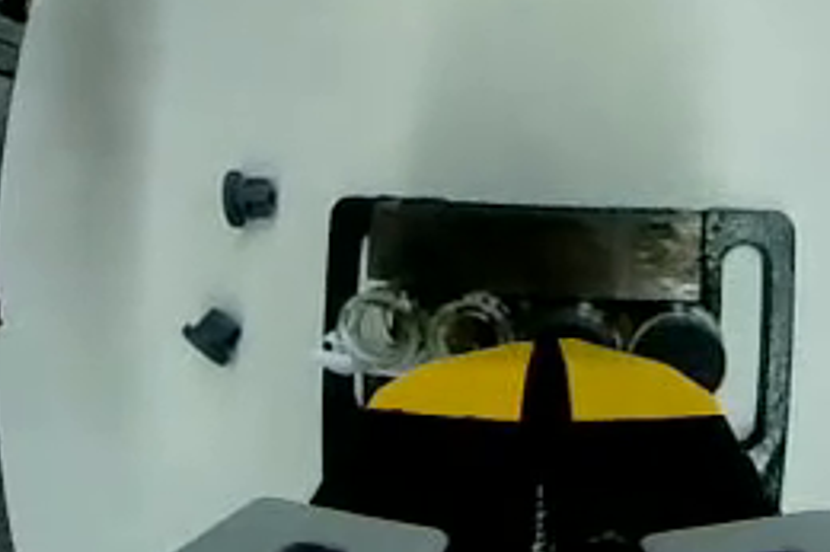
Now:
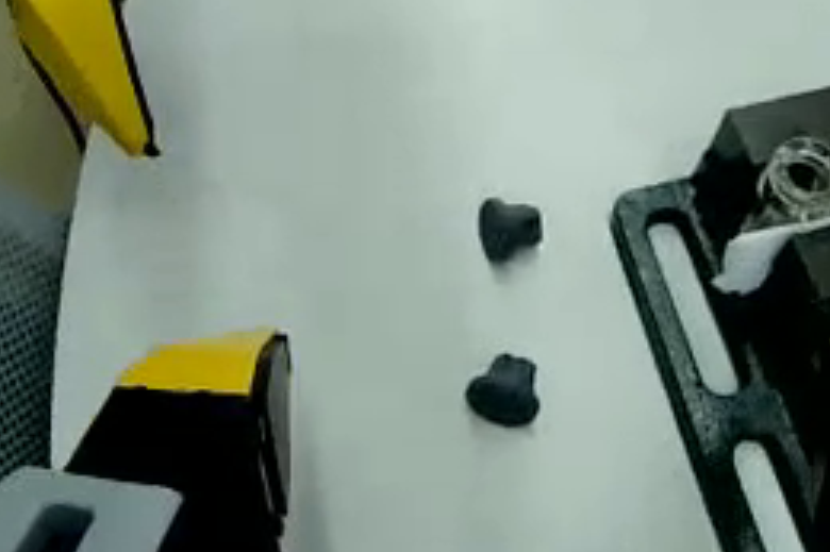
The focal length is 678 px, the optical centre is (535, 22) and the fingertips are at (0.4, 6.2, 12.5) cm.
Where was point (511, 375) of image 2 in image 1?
[215, 329]
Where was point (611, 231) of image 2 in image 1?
[329, 225]
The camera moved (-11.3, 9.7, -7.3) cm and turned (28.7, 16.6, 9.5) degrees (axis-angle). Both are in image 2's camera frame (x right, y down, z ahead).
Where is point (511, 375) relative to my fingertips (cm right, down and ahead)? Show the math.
In image 1: (215, 329)
Lens distortion: too large to triangulate
Depth by eye: about 15.0 cm
Right of the camera: about -0.6 cm
Down from the camera: about 8.6 cm
Offset = (right, down, depth) - fingertips = (-0.6, 8.6, 15.0) - (0.4, 6.2, 12.5) = (-1.0, 2.4, 2.5) cm
If I closed now, would that point be between the fingertips? no
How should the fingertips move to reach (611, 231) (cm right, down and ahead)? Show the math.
In image 1: (329, 225)
Lens distortion: large, but it has little effect on this depth
Corrected for the turn = (329, 225) rotated by (-28.7, -16.6, -9.5) degrees = (31, 891)
Shift in y = 891 - 231 = 660 px
Pixels from centre = 891 - 22 = 869 px
Depth = (focal length * move down - pixels from centre * move ahead) / shift = (678 * 9.7 - 869 * (-7.3)) / 660 = (6576.6 - (-6343.7)) / 660 = 12920.3 / 660 = 19.6 cm
Right of the camera: about 2.3 cm
Down from the camera: about 6.2 cm
Offset = (right, down, depth) - fingertips = (2.3, 6.2, 19.6) - (0.4, 6.2, 12.5) = (1.9, 0.0, 7.1) cm
If I closed now, would that point be between the fingertips? no
